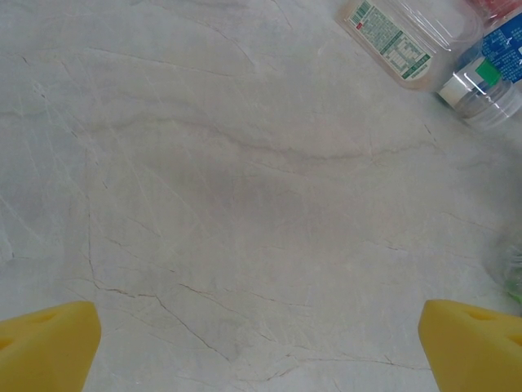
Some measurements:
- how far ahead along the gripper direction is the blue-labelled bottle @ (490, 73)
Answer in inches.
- About 7.7 in.
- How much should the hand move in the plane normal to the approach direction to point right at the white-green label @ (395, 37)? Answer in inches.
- 4.3 in right, 3.0 in up.
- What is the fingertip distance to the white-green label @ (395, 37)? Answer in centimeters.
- About 24.8 cm.
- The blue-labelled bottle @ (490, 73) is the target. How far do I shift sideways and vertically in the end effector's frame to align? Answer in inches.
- 7.1 in right, 2.0 in up.
